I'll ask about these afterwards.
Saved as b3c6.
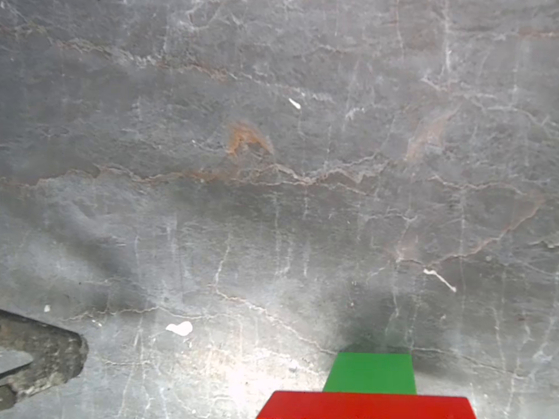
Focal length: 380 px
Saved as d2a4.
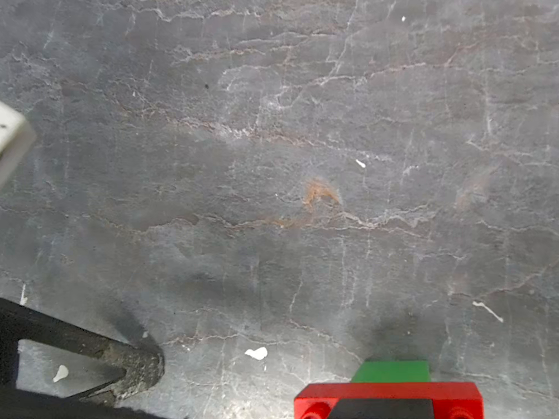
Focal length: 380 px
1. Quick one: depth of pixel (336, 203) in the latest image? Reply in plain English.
About 19.0cm.
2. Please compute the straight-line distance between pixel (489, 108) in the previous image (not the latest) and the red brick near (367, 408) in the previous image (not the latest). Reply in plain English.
Straight line: 11.6cm.
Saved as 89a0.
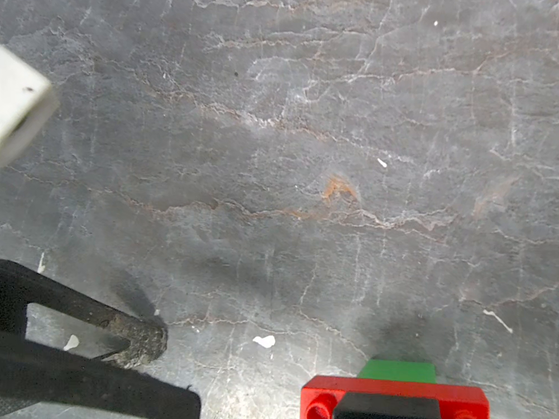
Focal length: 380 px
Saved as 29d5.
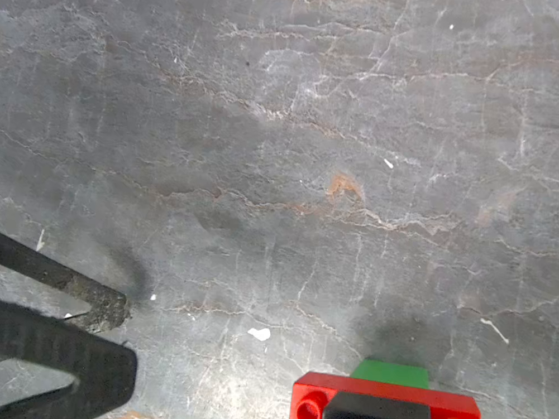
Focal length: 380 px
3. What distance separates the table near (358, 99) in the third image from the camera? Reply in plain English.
Its depth is about 19.9cm.
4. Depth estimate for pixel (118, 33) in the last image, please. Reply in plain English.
I'd say 26.1cm.
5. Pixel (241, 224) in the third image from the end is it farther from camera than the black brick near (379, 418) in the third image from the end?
yes
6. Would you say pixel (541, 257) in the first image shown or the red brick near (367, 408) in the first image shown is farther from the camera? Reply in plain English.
The more distant is pixel (541, 257) in the first image shown.
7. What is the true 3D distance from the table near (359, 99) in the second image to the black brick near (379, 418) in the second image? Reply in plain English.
approx 14.6cm
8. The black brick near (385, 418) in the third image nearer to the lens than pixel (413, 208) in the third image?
yes
